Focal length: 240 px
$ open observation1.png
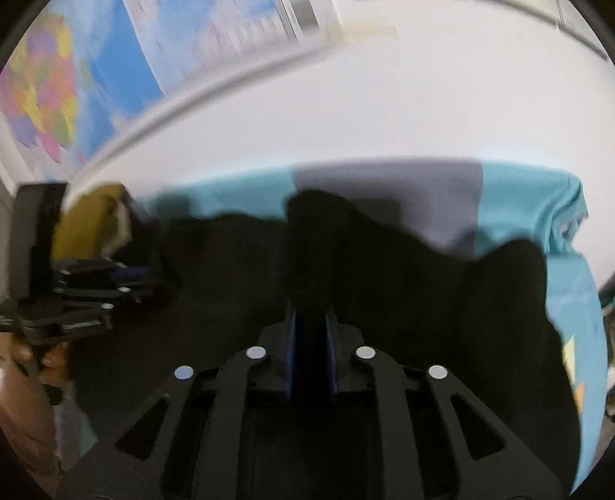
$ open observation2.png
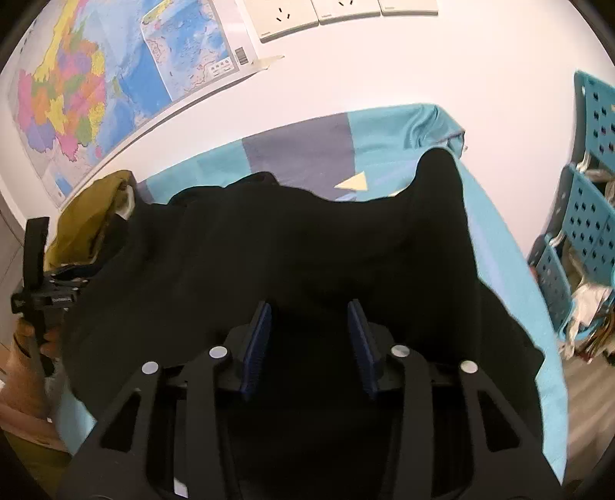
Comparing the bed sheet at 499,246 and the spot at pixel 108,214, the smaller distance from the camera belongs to the bed sheet at 499,246.
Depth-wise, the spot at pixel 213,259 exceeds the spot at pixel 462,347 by eight centimetres.
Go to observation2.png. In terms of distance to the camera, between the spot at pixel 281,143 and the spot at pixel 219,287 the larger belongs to the spot at pixel 281,143.
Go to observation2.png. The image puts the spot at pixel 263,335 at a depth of ten centimetres.
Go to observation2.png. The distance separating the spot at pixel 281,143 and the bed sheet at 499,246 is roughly thirty-one centimetres.
